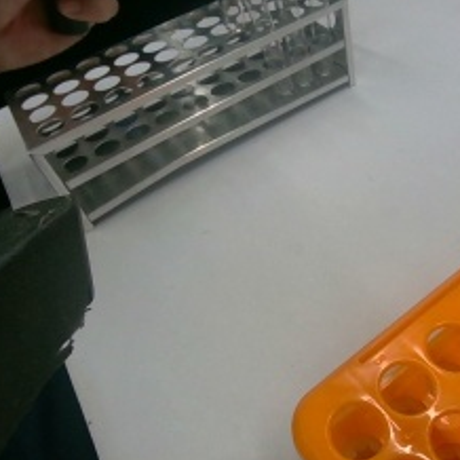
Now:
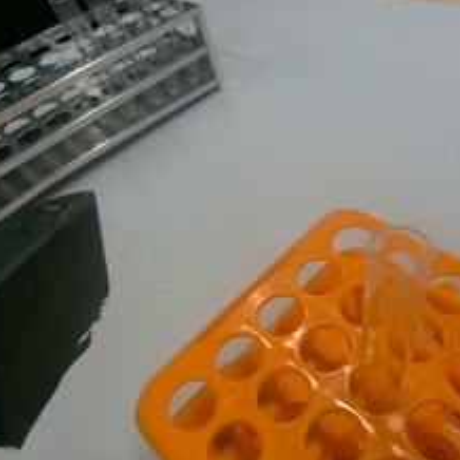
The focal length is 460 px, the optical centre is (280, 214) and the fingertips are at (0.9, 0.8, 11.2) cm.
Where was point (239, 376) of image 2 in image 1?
[407, 410]
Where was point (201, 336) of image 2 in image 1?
[362, 357]
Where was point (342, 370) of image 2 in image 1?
out of view
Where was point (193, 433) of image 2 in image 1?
out of view
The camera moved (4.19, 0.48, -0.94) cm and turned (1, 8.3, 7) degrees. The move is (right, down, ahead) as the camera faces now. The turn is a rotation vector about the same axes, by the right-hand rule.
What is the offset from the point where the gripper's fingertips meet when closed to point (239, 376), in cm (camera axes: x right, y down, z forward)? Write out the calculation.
Same point in image 1: (407, 410)
Lens distortion: small
Corrected for the turn = (407, 410) rotated by (-1, -8.3, -7) degrees = (361, 400)
Parallax in x = 361 - 239 = 122 px
Pixels from centre = 361 - 280 = 81 px
Depth = (focal length * move right - pixels from centre * move ahead) / parallax = (460 * 4.19 - 81 * (-0.94)) / 122 = (1927.4 - (-76.14)) / 122 = 2003.54 / 122 = 16.4 cm
Right of the camera = (x - centre x) * depth / focal length = (239 - 280) * 16.4 / 460 = -1.5 cm
Down from the camera = (y - centre y) * depth / focal length = (376 - 214) * 16.4 / 460 = 5.8 cm
Offset = (right, down, depth) - fingertips = (-1.5, 5.8, 16.4) - (0.9, 0.8, 11.2) = (-2.4, 5.0, 5.2) cm
Would the fingertips close on that exact spot? no
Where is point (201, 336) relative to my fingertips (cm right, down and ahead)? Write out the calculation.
Same point in image 1: (362, 357)
Lens distortion: small
Corrected for the turn = (362, 357) rotated by (-1, -8.3, -7) degrees = (312, 356)
Parallax in x = 312 - 201 = 111 px
Pixels from centre = 312 - 280 = 32 px
Depth = (focal length * move right - pixels from centre * move ahead) / parallax = (460 * 4.19 - 32 * (-0.94)) / 111 = (1927.4 - (-30.08)) / 111 = 1957.48 / 111 = 17.6 cm
Right of the camera = (x - centre x) * depth / focal length = (201 - 280) * 17.6 / 460 = -3.0 cm
Down from the camera = (y - centre y) * depth / focal length = (336 - 214) * 17.6 / 460 = 4.7 cm
Offset = (right, down, depth) - fingertips = (-3.0, 4.7, 17.6) - (0.9, 0.8, 11.2) = (-3.9, 3.9, 6.4) cm
Would the fingertips close on that exact spot? no
